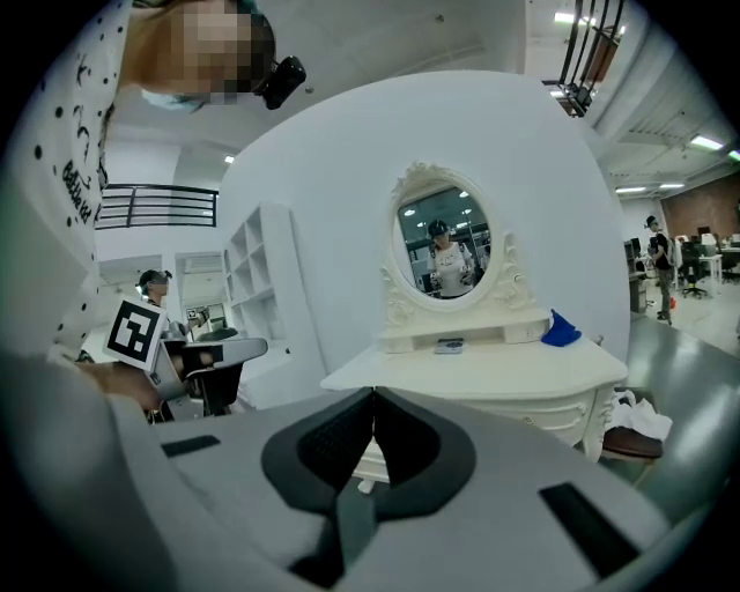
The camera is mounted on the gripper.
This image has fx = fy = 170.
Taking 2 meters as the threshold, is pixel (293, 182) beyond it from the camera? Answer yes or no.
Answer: no
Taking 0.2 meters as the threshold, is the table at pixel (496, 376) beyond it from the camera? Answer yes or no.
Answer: yes
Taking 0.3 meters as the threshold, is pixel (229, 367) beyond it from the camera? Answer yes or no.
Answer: no
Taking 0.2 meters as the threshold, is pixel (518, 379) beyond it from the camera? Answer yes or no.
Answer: yes
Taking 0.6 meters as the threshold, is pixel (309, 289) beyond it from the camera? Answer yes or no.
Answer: yes
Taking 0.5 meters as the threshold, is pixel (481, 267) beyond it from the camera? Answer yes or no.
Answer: yes
